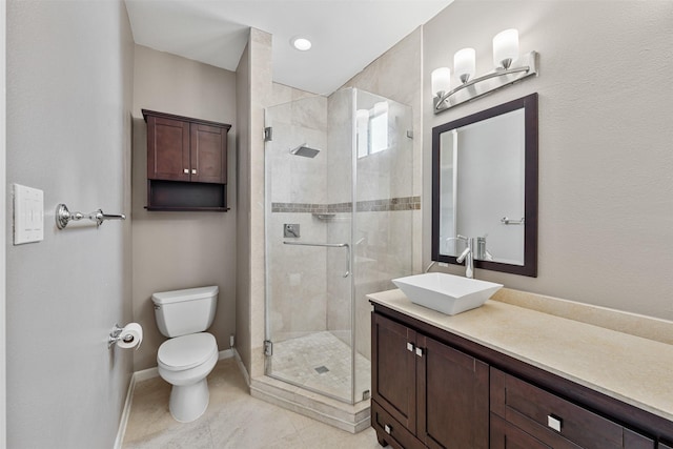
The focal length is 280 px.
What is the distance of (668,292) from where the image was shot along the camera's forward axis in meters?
1.06

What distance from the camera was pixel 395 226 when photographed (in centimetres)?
218

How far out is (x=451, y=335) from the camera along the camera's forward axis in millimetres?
1204

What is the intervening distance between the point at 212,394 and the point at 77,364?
4.61 ft

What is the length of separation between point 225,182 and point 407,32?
186cm

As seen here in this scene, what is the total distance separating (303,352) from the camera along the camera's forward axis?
248 cm

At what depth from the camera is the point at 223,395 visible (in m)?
2.10

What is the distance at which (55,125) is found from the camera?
797mm

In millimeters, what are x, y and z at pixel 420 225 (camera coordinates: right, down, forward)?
(615, 8, 2078)

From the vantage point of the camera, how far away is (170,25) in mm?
2053

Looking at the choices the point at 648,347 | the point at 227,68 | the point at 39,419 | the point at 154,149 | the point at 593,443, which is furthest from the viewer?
the point at 227,68

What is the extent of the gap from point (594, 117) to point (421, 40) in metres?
1.29

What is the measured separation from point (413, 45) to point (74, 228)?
2290 mm

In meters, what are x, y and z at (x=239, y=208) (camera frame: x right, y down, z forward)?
(-0.86, -0.14, 2.50)

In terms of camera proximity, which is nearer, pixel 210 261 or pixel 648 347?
pixel 648 347

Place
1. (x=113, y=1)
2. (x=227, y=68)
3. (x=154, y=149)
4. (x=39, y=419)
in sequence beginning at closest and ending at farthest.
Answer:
(x=39, y=419) → (x=113, y=1) → (x=154, y=149) → (x=227, y=68)

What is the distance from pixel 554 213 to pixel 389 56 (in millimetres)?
1750

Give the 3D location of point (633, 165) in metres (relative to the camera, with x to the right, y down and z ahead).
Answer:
(1.18, -0.23, 1.12)

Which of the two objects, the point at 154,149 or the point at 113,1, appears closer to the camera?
the point at 113,1

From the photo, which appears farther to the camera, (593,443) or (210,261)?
(210,261)

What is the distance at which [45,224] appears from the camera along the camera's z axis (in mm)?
744

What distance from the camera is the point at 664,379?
0.81 meters

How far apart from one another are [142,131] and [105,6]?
1074mm
